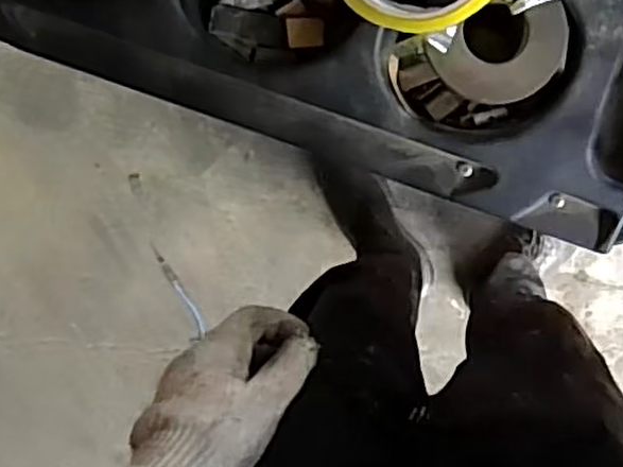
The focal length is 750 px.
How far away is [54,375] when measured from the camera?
150.6 cm

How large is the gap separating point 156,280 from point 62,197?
219mm

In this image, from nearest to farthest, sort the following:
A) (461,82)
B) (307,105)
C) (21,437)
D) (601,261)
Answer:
1. (461,82)
2. (307,105)
3. (601,261)
4. (21,437)

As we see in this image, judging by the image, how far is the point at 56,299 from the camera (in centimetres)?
145.8

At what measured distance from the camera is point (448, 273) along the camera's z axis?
1.27 meters

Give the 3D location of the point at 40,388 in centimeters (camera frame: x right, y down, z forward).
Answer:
(-48.7, 28.2, 152.2)

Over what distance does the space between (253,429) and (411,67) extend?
23.7 centimetres

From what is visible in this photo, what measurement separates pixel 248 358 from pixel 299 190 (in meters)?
0.84

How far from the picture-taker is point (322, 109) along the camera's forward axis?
18.11 inches

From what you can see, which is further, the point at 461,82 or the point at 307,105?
the point at 307,105

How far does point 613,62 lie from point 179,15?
0.26 metres

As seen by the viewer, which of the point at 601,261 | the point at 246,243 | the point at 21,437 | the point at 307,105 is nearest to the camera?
the point at 307,105

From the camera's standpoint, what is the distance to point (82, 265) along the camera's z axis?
143.3cm

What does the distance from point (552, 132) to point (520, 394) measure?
0.951 ft

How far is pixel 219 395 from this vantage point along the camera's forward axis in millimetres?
461

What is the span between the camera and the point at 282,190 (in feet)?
4.36

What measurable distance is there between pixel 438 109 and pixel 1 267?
1.19 meters

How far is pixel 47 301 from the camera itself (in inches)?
57.73

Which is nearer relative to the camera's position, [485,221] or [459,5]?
[459,5]

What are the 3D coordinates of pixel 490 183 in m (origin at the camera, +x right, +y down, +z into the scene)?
(0.109, -0.030, 0.446)

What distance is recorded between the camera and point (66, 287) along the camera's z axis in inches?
57.22

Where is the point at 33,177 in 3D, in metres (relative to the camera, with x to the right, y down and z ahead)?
(-0.480, -0.103, 1.427)

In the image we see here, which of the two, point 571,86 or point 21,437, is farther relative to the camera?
point 21,437
